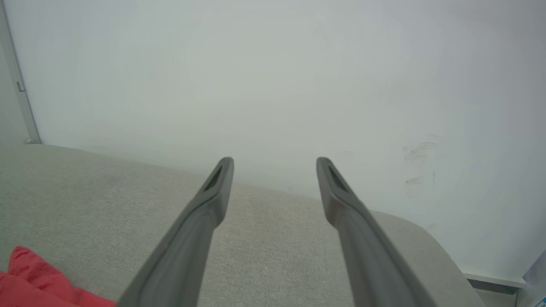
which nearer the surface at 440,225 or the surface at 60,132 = The surface at 440,225.
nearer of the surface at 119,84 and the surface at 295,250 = The surface at 295,250.
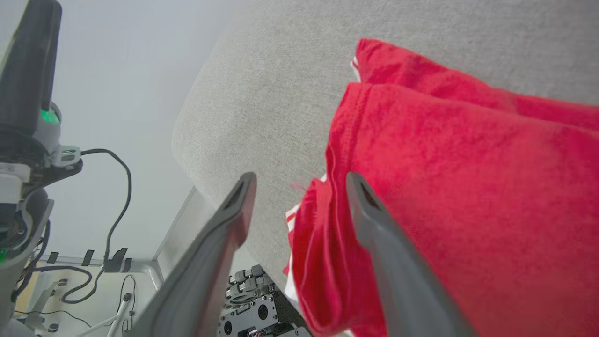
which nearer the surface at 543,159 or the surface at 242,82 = The surface at 543,159.
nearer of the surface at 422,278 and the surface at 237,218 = The surface at 422,278.
